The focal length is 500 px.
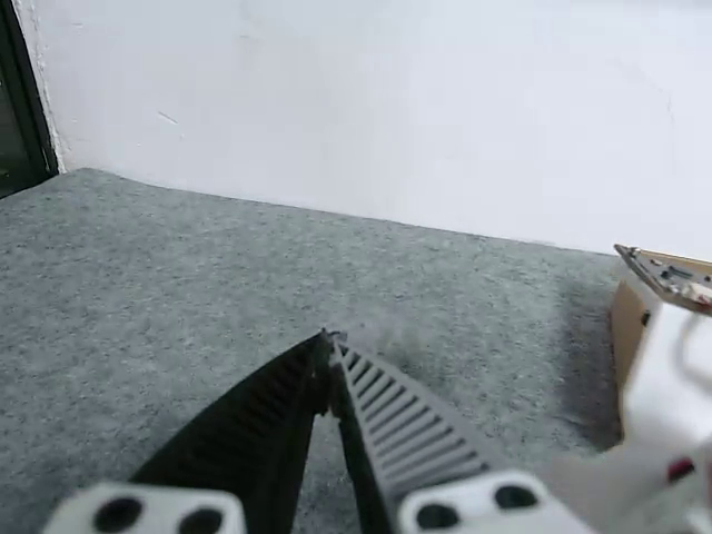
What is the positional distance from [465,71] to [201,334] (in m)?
0.29

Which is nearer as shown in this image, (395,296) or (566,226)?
(395,296)

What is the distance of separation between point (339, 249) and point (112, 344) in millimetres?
192

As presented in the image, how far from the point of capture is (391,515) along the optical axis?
0.08 metres

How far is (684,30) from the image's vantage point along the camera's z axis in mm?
352

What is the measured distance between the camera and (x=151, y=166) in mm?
536

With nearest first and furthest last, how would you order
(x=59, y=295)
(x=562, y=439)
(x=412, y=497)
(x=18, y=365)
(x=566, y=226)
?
(x=412, y=497), (x=562, y=439), (x=18, y=365), (x=59, y=295), (x=566, y=226)

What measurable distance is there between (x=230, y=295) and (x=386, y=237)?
154 millimetres

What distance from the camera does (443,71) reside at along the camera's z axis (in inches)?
16.16

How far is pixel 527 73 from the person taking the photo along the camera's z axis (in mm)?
394

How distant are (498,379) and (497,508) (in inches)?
9.43

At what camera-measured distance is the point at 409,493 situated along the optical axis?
8.0 centimetres

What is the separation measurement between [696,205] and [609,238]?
0.227 feet

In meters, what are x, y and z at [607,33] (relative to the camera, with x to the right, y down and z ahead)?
(0.183, -0.170, 0.366)

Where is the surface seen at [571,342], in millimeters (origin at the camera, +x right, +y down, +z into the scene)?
(144, 51, 337)

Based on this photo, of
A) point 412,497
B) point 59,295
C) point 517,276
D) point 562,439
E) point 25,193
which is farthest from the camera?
point 25,193

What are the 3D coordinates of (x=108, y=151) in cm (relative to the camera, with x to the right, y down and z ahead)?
(-26.7, -12.3, 54.2)

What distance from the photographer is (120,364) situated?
0.996ft

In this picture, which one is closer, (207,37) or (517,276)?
(517,276)

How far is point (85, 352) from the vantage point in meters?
0.31

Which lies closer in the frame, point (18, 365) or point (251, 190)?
point (18, 365)

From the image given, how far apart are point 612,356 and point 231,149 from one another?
380 mm

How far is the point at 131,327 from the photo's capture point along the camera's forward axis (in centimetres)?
33.4
